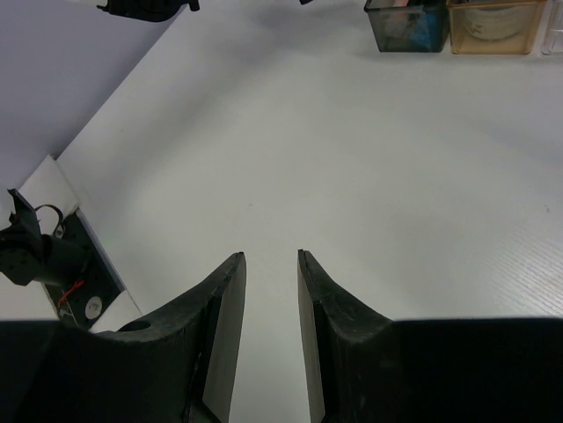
> What is the distance between the spot at x=250, y=130 and the spot at x=139, y=27, measured point to point in cm? Leave out the unit.
37.9
> Which sits closer to the camera, the spot at x=461, y=282 or the spot at x=398, y=63, in this frame?
spot at x=461, y=282
> For this image, is the spot at x=340, y=28 less than 67 cm away from the camera?
Yes
> Report the depth value at the spot at x=250, y=130. Give it in cm. Leave out the unit.
46.1
> What is the distance between the camera and the spot at x=139, y=27 in cm? Leave out the unit.
64.7
> From the camera, how far is the spot at x=400, y=123 in cm? Leave out the unit.
36.8
> For this image, determine the depth of the spot at x=533, y=29. Give it in cm. Leave out the unit.
31.0
